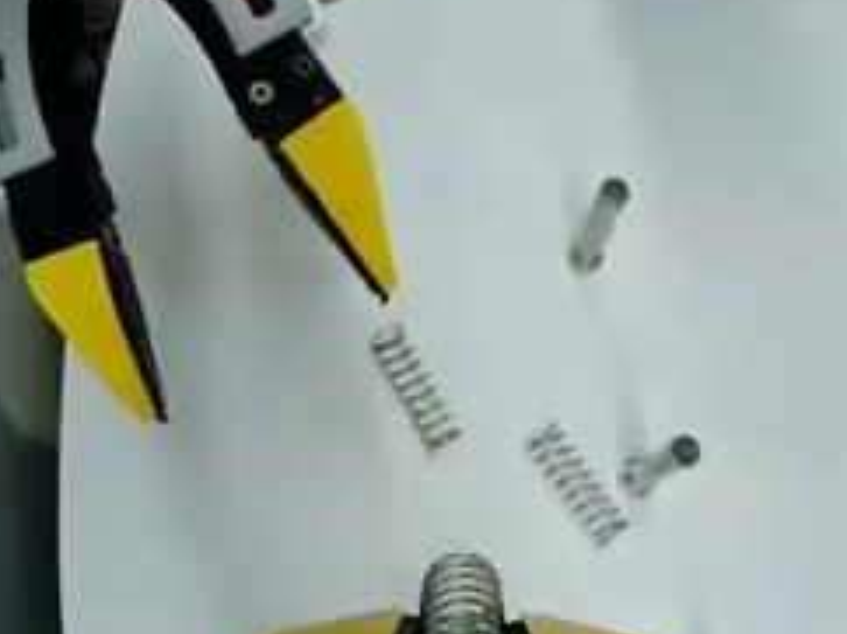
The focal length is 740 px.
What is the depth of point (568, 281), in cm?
32.2
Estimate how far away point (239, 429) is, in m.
0.290
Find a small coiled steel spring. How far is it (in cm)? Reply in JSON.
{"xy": [586, 495], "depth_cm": 28.3}
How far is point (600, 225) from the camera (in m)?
0.290
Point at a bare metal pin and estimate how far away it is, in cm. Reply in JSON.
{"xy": [586, 250], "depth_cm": 31.3}
